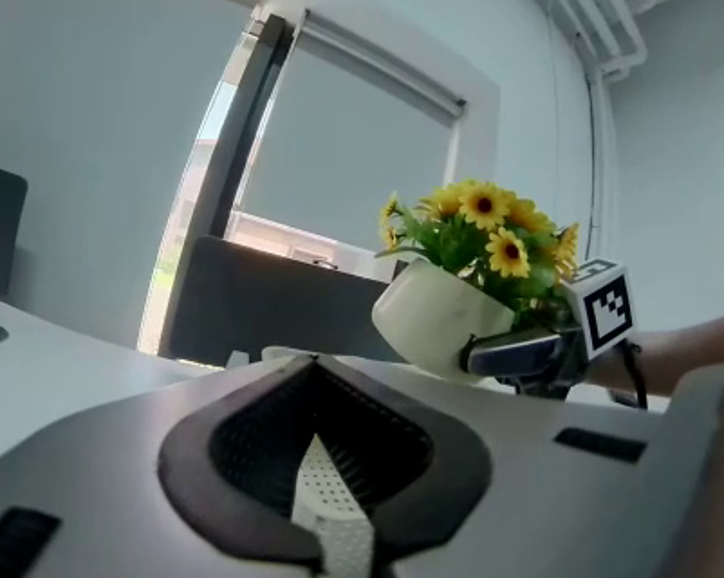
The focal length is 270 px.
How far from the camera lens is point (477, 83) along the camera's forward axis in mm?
797

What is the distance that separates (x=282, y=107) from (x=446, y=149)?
64.4cm

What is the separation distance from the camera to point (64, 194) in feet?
1.237

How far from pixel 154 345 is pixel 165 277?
0.598 feet

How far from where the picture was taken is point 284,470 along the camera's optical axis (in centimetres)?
9.1

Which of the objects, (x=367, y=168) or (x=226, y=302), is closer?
(x=226, y=302)

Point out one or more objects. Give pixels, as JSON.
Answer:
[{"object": "sunflowers", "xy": [491, 224]}, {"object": "white pot", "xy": [437, 311]}]

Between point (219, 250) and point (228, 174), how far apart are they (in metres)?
0.350

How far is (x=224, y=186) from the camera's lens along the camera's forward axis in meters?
0.638

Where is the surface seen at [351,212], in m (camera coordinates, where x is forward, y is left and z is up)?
(0.811, 0.029, 0.232)

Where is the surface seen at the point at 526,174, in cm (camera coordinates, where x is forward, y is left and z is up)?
(93.6, -64.4, 40.3)

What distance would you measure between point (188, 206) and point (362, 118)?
60.0cm

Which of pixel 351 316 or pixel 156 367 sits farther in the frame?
pixel 351 316

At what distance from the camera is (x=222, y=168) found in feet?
2.049

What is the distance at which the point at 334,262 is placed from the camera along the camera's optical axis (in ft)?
3.058

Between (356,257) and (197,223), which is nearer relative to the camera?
(197,223)

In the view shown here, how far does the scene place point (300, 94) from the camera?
653 millimetres

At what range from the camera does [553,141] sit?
104.7 cm
